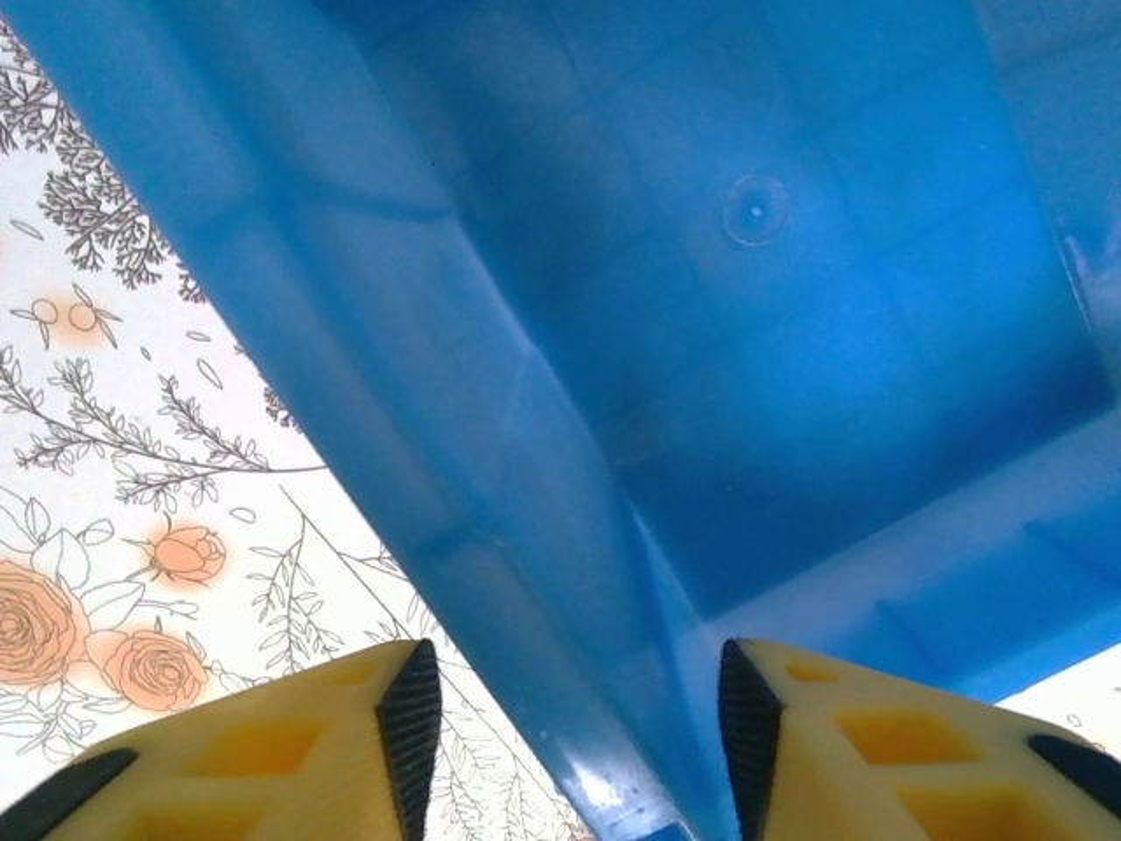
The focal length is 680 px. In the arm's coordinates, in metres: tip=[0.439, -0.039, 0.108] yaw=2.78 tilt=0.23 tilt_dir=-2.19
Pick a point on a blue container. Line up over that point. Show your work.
Blue container: at (703, 314)
Where the gripper would land: (579, 671)
Error right in the picture ≈ 0.038 m
Error up in the picture ≈ 0.041 m
Picture right, in the arm's axes = (cos(yaw), sin(yaw)) = (cos(2.78), sin(2.78)) = (-0.935, 0.354)
Picture up, in the arm's axes = (-sin(yaw), cos(yaw)) = (-0.354, -0.935)
Move = error right × picture right + error up × picture up = 0.038 × (-0.935, 0.354) + 0.041 × (-0.354, -0.935) = (-0.050, -0.025) m
Goal = tip + move = (0.439, -0.039) + (-0.050, -0.025) = (0.389, -0.064) m
Length of the move = √((-0.050)² + (-0.025)²) = 0.056 m
Lined up before moving (within 0.02 m)? 0.056 ≥ 0.02, so no
